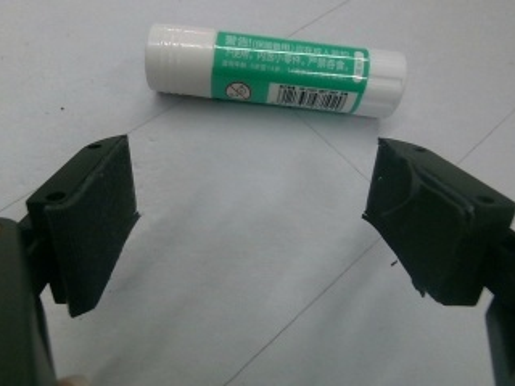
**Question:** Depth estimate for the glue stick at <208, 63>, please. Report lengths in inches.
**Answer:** Close to 5.1 inches.

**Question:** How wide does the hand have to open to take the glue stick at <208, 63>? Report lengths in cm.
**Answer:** About 2.3 centimetres.

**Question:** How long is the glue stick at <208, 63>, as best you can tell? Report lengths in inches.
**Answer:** Around 3.8 inches, longest side.

